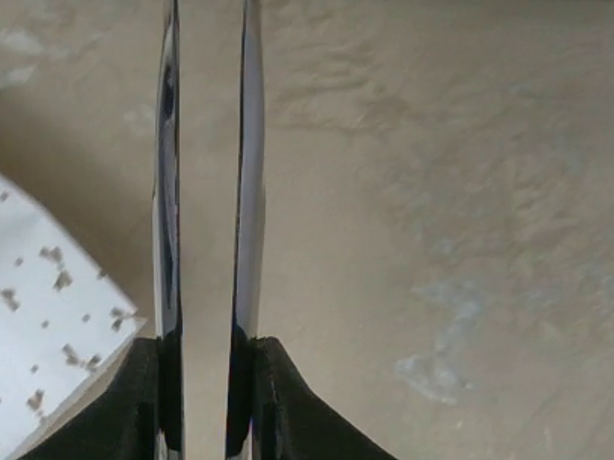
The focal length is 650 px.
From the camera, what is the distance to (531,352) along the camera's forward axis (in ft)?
1.02

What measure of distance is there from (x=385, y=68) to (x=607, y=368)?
17.0 centimetres

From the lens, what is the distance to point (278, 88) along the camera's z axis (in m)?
0.30

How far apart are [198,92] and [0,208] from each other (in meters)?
0.10

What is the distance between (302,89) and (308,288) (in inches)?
3.54

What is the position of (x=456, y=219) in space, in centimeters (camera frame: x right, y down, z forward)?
(6.6, -0.4, 30.6)

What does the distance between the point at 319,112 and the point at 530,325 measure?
13.7 cm

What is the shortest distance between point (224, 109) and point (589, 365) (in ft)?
0.67

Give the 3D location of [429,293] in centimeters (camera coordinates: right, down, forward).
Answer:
(5.5, 3.0, 30.8)

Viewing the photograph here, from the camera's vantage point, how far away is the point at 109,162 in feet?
0.97

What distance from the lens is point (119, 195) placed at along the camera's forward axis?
0.30m

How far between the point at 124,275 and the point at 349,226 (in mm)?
107

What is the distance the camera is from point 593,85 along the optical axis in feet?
1.00

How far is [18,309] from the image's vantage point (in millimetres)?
253

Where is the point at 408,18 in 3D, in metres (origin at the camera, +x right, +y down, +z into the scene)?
(0.042, -0.091, 0.298)

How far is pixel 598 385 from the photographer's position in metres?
0.32

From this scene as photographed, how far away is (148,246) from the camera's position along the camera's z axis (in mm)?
301

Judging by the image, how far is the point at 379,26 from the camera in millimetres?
298
